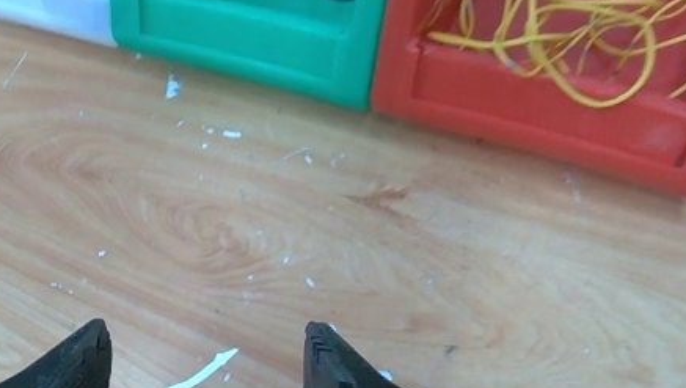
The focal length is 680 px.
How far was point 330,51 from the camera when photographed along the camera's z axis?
262mm

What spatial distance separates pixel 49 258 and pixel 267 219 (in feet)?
0.339

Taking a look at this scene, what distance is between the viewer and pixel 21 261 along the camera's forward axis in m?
0.292

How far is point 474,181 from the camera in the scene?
27.8cm

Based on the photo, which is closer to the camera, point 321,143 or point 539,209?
point 539,209

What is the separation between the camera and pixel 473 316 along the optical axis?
25.7cm

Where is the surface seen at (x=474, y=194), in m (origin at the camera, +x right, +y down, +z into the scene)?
(0.050, 0.001, 0.276)

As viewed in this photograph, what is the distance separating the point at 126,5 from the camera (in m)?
0.285

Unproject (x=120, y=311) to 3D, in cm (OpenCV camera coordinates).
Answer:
(-9.5, 5.0, 27.6)

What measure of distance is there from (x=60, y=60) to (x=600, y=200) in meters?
0.259

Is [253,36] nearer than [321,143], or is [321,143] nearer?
[253,36]

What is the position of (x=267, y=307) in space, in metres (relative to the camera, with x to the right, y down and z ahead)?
(-0.030, 0.045, 0.268)

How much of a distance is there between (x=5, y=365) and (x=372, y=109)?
190 mm

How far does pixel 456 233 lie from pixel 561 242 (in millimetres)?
37

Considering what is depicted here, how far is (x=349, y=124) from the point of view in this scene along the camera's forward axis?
0.975 ft

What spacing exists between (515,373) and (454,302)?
0.033 meters

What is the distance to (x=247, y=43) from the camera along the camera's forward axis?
0.896 ft

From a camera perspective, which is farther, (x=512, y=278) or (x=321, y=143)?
(x=321, y=143)

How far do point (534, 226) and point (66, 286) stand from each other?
0.196m

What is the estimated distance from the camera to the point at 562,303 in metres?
0.255

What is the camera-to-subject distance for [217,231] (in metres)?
0.285
